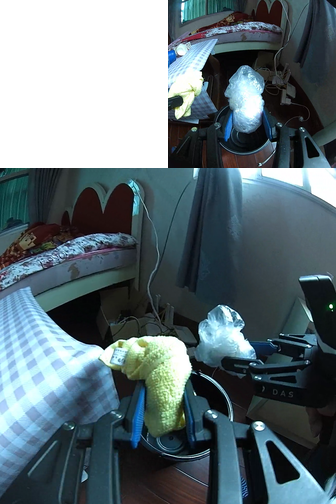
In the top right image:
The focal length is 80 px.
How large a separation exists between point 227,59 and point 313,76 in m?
1.040

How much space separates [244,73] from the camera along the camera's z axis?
10.3 centimetres

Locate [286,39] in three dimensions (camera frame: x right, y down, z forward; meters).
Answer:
(0.390, -0.512, 0.743)

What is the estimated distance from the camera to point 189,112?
0.339ft

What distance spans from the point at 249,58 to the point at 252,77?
1.077 metres

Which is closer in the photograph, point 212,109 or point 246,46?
point 212,109

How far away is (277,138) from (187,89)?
153mm

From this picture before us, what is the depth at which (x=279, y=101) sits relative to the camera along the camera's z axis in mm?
646

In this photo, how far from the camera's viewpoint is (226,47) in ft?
2.285

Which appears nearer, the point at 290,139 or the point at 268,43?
the point at 290,139

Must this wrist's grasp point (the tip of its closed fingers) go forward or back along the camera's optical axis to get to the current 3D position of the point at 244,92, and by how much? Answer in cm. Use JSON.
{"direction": "back", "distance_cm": 2.9}

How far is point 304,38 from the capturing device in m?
0.372

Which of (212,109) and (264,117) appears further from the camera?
(212,109)

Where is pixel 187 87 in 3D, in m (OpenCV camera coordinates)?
(-0.116, 0.004, 0.108)

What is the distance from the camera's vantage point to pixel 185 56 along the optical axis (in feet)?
0.943

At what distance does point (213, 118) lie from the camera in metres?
0.392

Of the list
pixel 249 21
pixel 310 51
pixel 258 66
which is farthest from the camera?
pixel 249 21

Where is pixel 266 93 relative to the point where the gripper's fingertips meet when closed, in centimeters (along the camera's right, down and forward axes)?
(13.9, 4.4, 57.6)

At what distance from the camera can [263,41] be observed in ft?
2.482

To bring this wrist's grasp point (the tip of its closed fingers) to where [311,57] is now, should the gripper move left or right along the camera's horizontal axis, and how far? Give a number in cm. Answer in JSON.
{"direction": "right", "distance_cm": 35.6}

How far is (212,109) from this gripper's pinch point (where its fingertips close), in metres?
0.238

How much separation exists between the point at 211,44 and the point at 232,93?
0.480 metres

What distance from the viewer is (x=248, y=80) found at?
100mm

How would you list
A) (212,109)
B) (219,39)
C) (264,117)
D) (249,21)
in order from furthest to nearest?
1. (249,21)
2. (219,39)
3. (212,109)
4. (264,117)

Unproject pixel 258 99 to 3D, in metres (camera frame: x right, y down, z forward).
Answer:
(0.008, 0.020, 0.103)

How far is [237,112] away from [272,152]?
49.5cm

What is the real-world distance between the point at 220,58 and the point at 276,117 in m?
0.972
